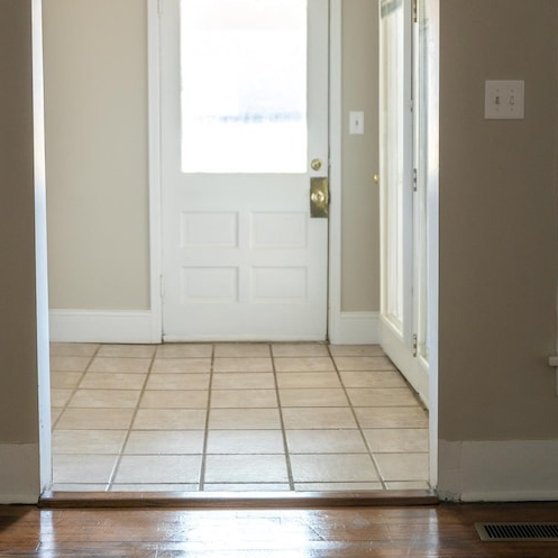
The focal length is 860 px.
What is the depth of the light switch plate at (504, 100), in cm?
276.2
